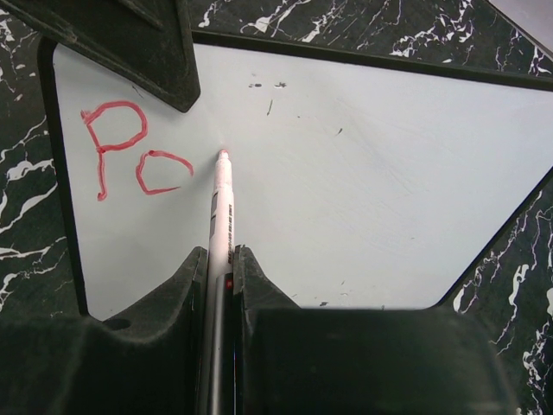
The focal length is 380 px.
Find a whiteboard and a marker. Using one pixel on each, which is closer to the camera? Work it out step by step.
Whiteboard: at (391, 160), depth ≈ 21.7 cm
Marker: at (220, 250), depth ≈ 14.0 cm
Depths: 14.0 < 21.7
Answer: marker
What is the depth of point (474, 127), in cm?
20.8
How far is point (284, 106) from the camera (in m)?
0.184
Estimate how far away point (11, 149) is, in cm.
30.2
